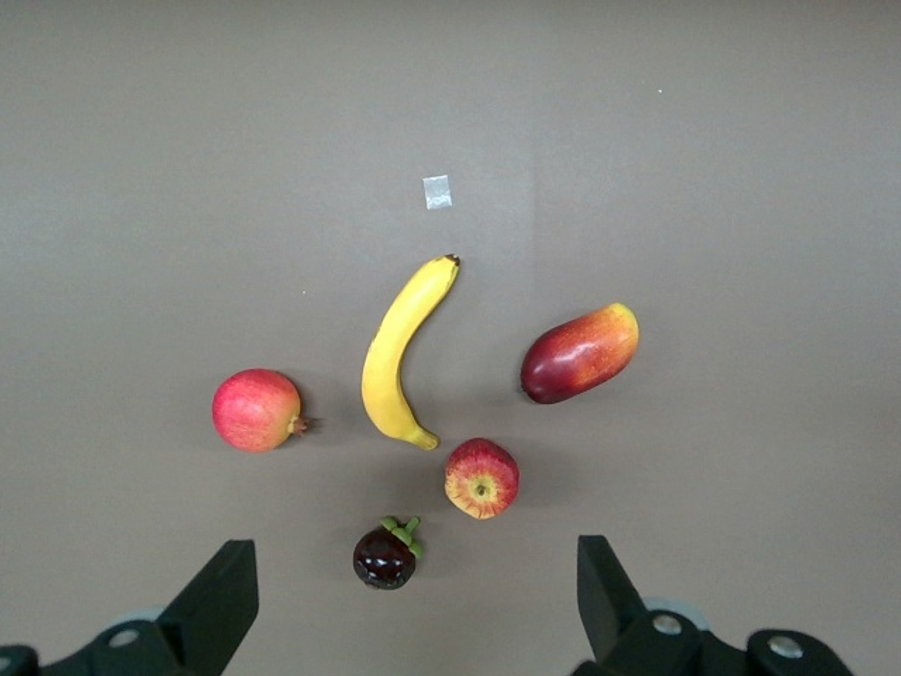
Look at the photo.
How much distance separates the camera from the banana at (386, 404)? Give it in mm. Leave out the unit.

510

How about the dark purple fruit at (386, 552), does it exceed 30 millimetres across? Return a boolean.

true

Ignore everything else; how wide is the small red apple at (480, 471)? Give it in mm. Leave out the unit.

70

